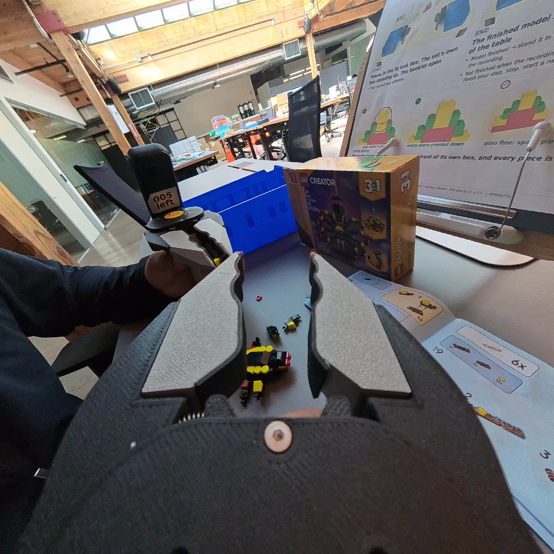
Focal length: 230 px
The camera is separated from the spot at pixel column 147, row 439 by 5.0 cm.
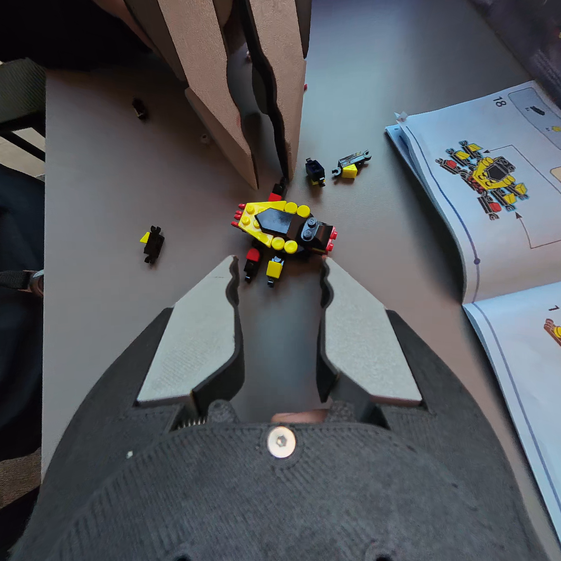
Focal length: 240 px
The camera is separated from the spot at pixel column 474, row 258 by 12.6 cm.
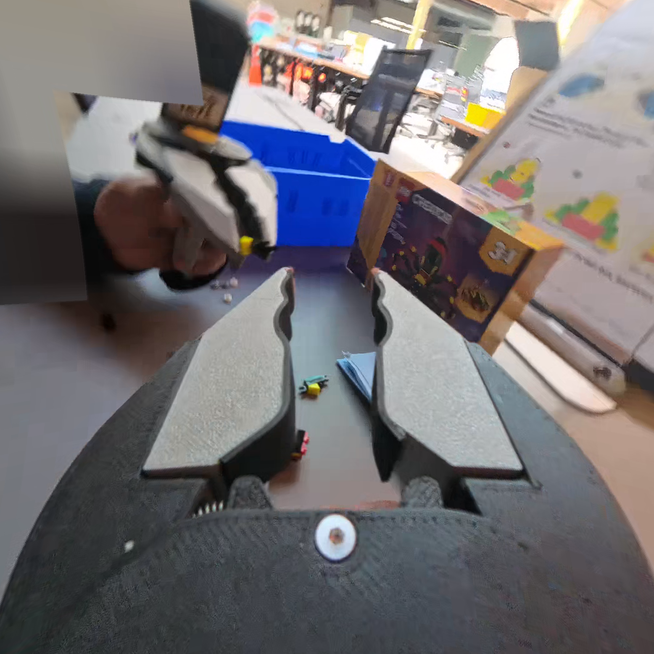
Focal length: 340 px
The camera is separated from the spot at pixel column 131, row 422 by 7.4 cm.
